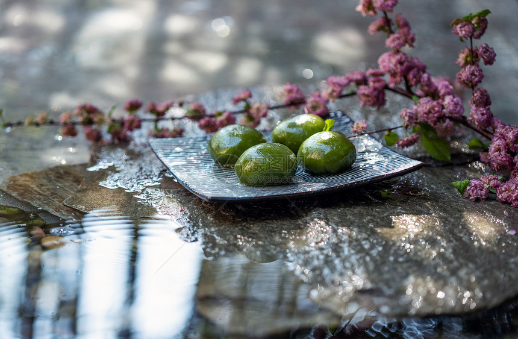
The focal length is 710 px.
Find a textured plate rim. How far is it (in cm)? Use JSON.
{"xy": [300, 192], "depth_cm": 58.7}
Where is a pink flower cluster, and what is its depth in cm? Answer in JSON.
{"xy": [481, 187], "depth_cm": 63.5}
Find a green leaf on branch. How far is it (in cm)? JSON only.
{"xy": [435, 143], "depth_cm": 70.8}
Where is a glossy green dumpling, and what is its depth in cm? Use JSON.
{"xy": [266, 165], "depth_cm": 60.8}
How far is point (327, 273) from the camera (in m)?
0.551
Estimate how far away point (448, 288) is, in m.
0.535
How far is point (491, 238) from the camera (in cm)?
57.8
